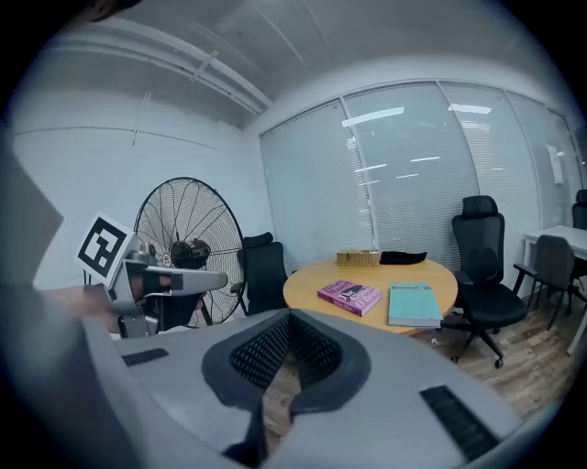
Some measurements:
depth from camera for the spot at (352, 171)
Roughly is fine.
~113 centimetres.
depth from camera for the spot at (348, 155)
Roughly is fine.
~111 centimetres.
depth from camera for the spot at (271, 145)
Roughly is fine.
~148 centimetres.
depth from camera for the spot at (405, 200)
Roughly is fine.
~95 centimetres.
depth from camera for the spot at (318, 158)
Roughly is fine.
~124 centimetres.
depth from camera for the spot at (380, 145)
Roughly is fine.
~96 centimetres.
